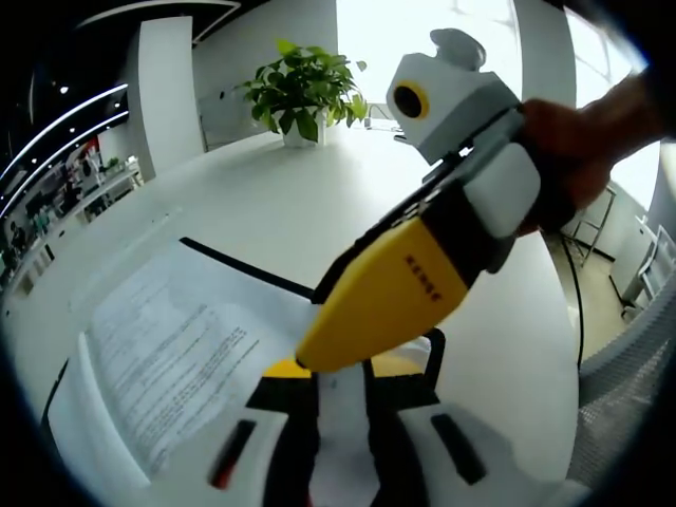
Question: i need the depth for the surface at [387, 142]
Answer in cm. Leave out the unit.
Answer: 65.6

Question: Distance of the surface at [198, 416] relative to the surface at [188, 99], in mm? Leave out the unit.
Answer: 3011

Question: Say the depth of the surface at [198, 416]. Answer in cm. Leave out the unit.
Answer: 8.2

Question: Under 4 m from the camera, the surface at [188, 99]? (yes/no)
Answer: yes

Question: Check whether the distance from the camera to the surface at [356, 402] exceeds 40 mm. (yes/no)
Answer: yes

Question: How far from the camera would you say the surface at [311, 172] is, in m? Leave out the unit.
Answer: 0.404

